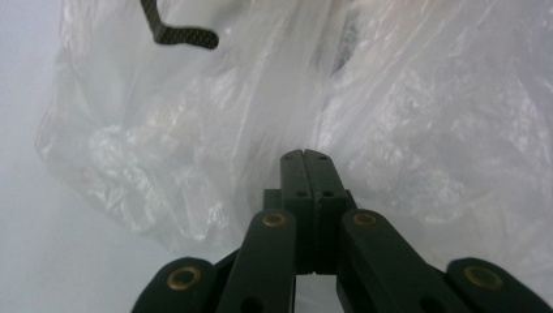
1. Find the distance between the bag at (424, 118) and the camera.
6.2 inches.
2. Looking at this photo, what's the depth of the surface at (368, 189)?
6.2 inches.
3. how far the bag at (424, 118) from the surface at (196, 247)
5.7 inches.
